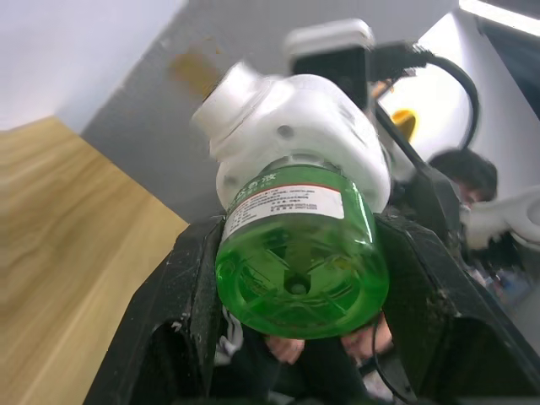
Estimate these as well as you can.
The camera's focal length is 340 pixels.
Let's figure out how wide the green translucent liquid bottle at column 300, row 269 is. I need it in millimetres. 38 mm
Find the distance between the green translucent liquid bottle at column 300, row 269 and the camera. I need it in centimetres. 8.0 cm
